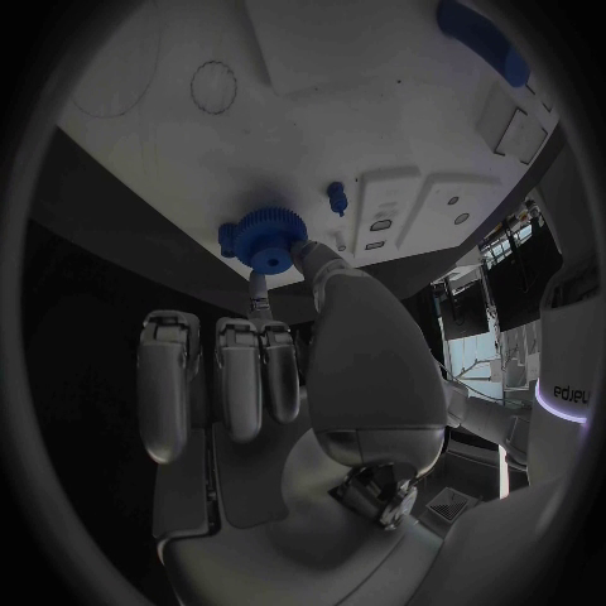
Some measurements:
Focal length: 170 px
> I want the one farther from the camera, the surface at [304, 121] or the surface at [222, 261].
The surface at [222, 261] is the more distant one.
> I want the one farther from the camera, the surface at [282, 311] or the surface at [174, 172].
The surface at [282, 311] is the more distant one.
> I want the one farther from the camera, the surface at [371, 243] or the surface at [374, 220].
The surface at [371, 243] is the more distant one.
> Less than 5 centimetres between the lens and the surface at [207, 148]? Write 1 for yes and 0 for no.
0
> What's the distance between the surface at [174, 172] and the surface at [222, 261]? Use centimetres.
Around 12.1 centimetres, point to point.
